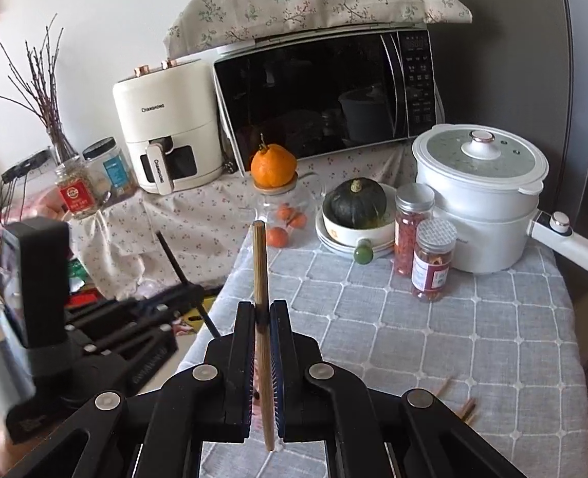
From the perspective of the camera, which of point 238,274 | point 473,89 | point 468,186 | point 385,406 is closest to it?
point 385,406

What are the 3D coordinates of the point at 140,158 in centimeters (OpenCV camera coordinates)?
(-35.0, -18.6, 64.9)

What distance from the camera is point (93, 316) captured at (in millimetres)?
192

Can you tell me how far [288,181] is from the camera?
0.544 m

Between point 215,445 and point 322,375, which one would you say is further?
point 215,445

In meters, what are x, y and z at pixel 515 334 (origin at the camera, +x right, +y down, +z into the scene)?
(0.321, 0.137, 0.360)

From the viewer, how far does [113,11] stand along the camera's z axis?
0.610m

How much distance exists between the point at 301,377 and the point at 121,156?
78.5 cm

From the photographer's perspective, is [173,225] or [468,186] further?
[173,225]

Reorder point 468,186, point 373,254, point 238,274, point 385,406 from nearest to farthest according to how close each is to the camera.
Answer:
point 385,406 < point 468,186 < point 373,254 < point 238,274

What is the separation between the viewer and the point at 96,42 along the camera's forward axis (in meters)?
0.650

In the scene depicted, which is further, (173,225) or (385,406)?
(173,225)

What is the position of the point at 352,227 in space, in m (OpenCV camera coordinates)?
(0.098, -0.018, 0.528)

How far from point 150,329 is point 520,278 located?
0.533 meters

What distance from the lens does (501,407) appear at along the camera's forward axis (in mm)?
290

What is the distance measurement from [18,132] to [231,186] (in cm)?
83.5

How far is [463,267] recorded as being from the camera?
0.460 m

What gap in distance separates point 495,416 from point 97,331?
42.7 centimetres

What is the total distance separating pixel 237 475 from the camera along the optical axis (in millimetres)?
291

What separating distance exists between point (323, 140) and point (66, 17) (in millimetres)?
846

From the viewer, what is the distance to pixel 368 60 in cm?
53.7

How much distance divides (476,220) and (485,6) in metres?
0.523

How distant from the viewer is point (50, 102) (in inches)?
26.25
